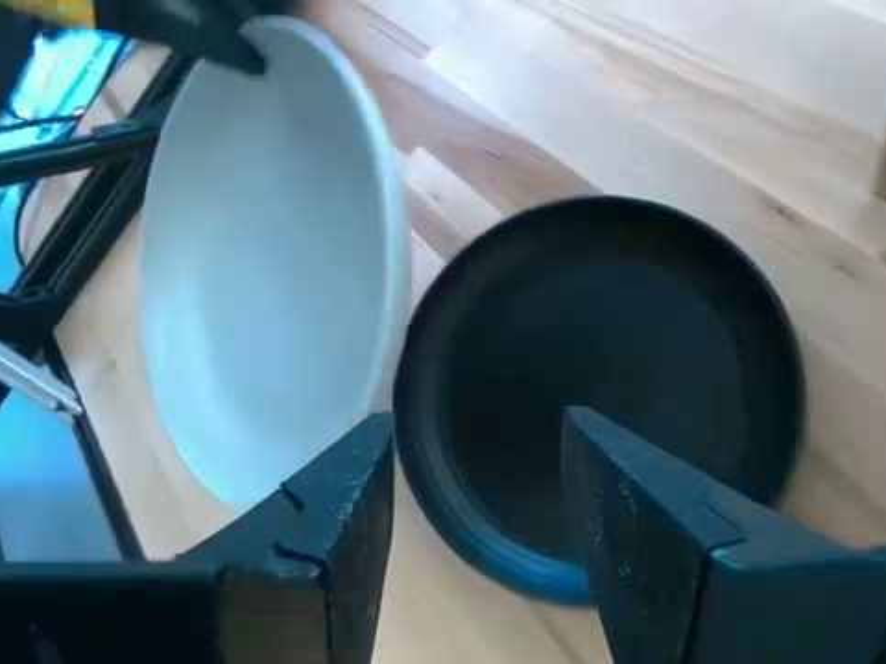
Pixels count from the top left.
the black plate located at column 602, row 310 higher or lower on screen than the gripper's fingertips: higher
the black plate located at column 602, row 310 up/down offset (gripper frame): 0.04 m down
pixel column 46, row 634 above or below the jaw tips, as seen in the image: below
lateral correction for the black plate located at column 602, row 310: right
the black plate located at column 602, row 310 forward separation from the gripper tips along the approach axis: 0.20 m
